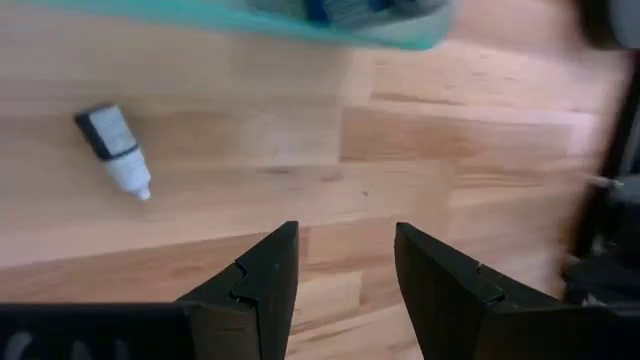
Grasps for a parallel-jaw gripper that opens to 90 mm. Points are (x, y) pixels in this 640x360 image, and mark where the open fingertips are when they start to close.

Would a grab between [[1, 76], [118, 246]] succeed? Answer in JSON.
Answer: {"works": false, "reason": "misses"}

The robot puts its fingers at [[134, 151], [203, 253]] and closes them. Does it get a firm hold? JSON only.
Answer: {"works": false, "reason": "finger_hits_object"}

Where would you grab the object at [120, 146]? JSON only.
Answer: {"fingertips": [[77, 168], [162, 139]]}

